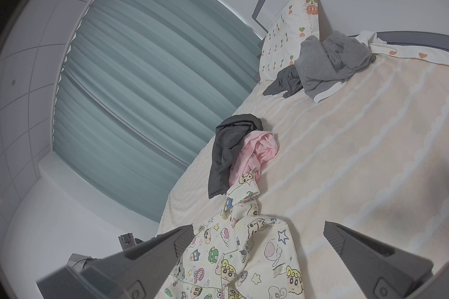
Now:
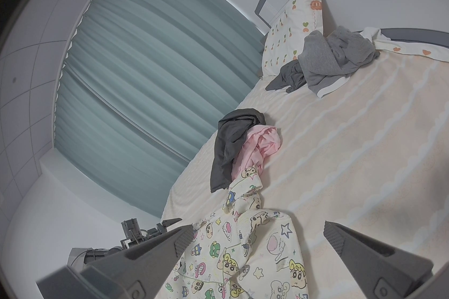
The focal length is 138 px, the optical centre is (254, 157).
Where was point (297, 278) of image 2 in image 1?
[294, 284]
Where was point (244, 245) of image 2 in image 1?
[242, 252]
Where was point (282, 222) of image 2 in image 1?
[279, 228]
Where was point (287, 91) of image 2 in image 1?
[284, 96]
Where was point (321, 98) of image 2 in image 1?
[318, 103]
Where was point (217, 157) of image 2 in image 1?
[214, 163]
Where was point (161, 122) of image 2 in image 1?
[159, 127]
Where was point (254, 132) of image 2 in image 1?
[251, 138]
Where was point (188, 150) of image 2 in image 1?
[187, 155]
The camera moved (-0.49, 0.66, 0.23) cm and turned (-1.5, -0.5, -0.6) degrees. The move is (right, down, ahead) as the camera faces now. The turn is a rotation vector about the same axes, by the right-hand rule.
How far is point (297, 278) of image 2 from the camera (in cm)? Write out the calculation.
In image 1: (294, 284)
Lens distortion: too large to triangulate
Depth: about 15.3 cm
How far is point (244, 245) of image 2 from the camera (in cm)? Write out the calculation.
In image 1: (242, 252)
Lens distortion: too large to triangulate
Depth: about 23.2 cm
